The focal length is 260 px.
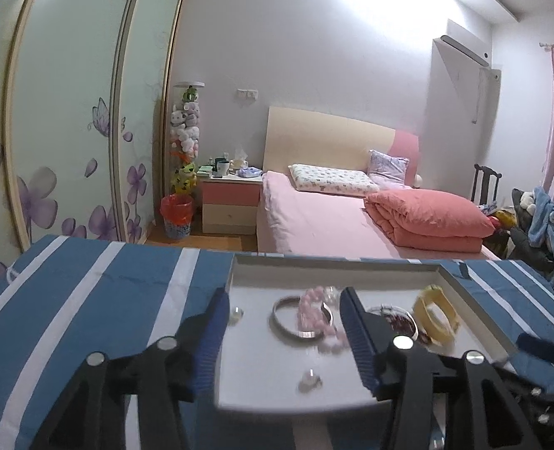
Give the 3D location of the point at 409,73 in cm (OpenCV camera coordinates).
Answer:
(127.5, -148.9, 194.0)

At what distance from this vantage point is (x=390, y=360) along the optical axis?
70mm

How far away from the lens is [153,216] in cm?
195.4

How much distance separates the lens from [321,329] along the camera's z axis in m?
0.245

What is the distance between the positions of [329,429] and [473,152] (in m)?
3.325

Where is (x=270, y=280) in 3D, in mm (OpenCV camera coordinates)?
(-8, 71, 322)

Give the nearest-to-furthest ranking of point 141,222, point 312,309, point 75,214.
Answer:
1. point 312,309
2. point 75,214
3. point 141,222

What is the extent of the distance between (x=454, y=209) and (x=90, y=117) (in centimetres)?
191.4

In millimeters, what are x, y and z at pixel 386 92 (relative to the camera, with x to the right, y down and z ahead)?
(1004, -1247, 2007)

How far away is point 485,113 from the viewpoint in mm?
2123

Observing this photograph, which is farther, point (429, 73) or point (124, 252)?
point (429, 73)

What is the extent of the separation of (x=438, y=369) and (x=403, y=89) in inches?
103.89

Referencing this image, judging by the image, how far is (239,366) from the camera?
204 millimetres

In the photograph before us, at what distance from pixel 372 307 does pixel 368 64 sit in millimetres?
2347

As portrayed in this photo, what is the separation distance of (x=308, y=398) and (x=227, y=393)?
0.068m

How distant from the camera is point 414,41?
5.885ft

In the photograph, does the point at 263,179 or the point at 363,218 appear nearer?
the point at 363,218

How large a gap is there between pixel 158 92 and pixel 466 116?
312.0 centimetres

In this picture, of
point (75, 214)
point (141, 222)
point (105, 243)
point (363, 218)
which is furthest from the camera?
point (141, 222)

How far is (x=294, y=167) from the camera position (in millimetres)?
2002

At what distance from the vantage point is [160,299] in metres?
0.271

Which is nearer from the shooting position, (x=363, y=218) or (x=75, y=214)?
(x=75, y=214)

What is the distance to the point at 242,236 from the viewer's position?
2.028 metres
